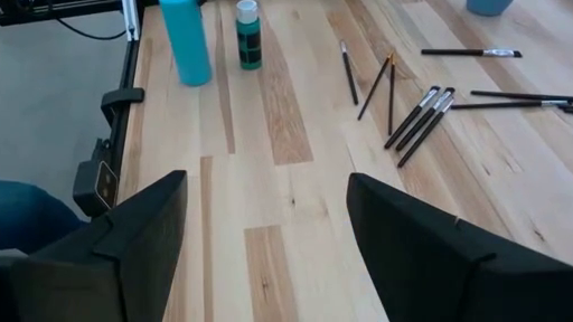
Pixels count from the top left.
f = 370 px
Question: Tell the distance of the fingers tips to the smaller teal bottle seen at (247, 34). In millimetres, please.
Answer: 418

